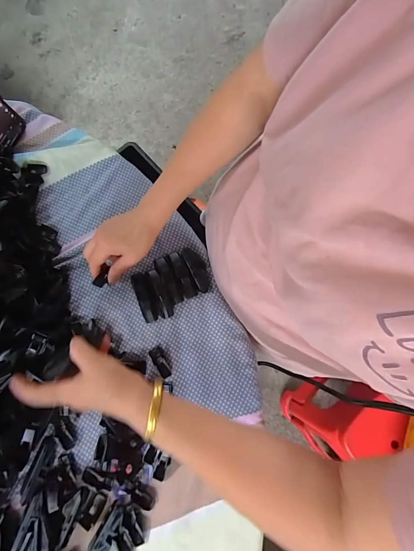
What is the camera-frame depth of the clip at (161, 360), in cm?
43.2
